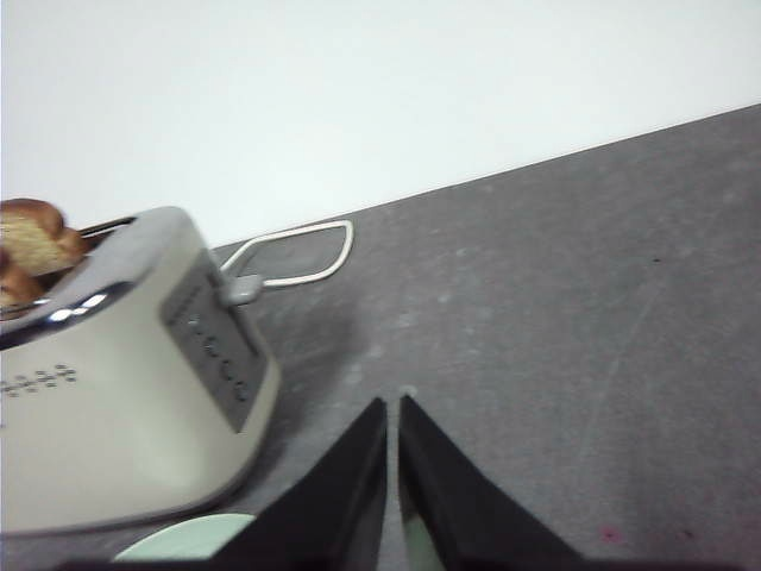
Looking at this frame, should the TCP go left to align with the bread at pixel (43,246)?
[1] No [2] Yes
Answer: 2
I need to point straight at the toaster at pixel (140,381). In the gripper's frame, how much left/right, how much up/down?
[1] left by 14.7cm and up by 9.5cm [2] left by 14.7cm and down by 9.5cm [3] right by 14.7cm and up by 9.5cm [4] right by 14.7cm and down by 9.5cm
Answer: 2
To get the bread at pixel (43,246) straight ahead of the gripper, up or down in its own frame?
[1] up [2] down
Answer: 2
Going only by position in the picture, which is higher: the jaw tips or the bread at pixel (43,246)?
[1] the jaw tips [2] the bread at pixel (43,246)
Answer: 2
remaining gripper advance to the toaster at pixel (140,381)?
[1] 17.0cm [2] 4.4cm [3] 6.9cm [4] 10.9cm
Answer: 1
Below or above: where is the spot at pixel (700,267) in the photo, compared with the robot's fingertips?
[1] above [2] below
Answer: 1
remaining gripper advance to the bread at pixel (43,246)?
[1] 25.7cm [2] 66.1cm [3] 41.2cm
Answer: 1
